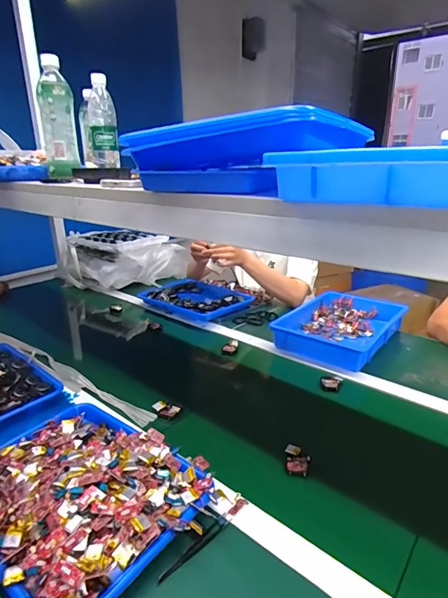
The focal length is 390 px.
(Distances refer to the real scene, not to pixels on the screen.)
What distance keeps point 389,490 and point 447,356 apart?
490 millimetres

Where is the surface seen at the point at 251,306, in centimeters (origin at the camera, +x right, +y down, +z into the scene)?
(8.5, 2.2, 119.6)

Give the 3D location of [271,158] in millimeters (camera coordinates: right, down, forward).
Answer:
(41, -123, 338)

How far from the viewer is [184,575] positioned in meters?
0.461

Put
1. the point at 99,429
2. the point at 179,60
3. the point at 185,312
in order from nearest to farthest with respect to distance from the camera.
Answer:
the point at 99,429, the point at 185,312, the point at 179,60

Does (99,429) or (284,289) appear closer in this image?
(99,429)

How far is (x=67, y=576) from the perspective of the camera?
39.1 centimetres

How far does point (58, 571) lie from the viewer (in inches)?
15.31

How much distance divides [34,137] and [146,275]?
0.564 metres

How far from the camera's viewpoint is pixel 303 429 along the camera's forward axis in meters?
1.283

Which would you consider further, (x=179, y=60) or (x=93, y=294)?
(x=179, y=60)

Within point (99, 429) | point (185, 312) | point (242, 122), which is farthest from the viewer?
point (185, 312)

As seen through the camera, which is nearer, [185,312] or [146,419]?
[146,419]

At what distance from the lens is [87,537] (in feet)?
1.439

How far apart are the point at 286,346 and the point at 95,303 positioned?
0.793 metres

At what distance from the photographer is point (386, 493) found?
1.150 meters

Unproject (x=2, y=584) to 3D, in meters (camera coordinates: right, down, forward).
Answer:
(-0.235, 0.303, 0.409)

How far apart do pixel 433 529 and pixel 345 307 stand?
0.643 m

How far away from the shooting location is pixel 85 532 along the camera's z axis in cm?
44.0

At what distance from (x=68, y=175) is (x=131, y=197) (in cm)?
25.6

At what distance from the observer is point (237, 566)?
504 mm

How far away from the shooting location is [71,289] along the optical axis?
148.2cm

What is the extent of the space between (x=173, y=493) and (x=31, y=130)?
1197 millimetres
